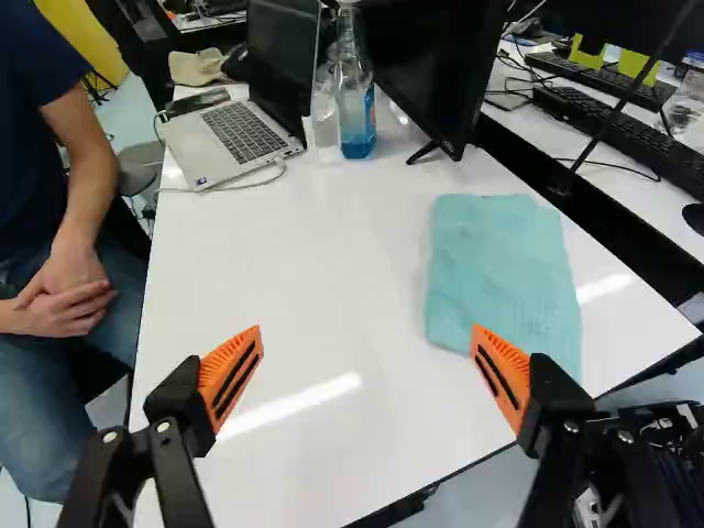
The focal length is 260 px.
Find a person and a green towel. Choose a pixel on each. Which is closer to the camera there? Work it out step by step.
Person: at (72, 253), depth ~ 48.0 cm
Green towel: at (501, 265), depth ~ 32.2 cm
Comparison: 32.2 < 48.0
Closer: green towel
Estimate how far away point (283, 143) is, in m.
0.535
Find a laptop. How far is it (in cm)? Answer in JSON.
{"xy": [237, 136], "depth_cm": 56.3}
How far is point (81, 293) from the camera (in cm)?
48.1
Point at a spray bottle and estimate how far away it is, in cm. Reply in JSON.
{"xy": [354, 89], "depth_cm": 42.8}
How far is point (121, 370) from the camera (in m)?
0.648
